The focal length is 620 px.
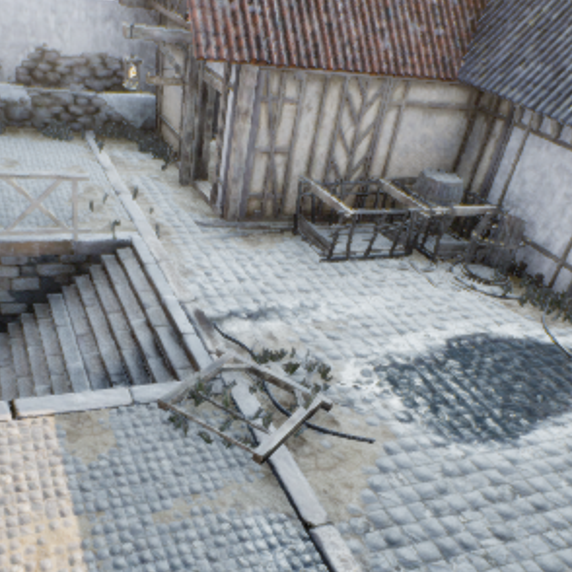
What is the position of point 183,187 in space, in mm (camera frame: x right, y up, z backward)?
(-2320, 2047, -14383)

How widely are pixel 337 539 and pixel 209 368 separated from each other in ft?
9.64

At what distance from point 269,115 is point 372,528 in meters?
8.25

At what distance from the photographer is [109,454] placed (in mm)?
6561

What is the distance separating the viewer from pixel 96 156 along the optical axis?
1509 cm

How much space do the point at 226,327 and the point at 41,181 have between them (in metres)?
6.40

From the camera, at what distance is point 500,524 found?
6.63m

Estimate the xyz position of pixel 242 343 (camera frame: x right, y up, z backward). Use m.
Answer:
(-0.65, -0.88, -8.92)

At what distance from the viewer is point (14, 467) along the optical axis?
6.13m

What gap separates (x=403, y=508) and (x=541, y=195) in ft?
26.6

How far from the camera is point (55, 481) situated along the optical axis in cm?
606

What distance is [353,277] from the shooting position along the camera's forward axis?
11687mm

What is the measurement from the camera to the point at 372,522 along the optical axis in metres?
6.31

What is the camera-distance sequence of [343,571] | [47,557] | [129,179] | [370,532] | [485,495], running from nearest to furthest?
1. [47,557]
2. [343,571]
3. [370,532]
4. [485,495]
5. [129,179]

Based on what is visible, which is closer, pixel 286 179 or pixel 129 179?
pixel 286 179

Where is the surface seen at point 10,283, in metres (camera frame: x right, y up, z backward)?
(-4.95, -0.01, -11.03)

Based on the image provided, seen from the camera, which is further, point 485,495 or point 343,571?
point 485,495

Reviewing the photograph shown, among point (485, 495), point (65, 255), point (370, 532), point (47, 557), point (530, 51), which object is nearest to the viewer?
point (47, 557)

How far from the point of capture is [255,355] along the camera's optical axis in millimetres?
8463

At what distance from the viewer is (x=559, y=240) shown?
484 inches

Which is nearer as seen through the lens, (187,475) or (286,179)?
(187,475)

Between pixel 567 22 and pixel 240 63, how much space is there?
5.92m

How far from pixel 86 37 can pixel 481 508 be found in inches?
573
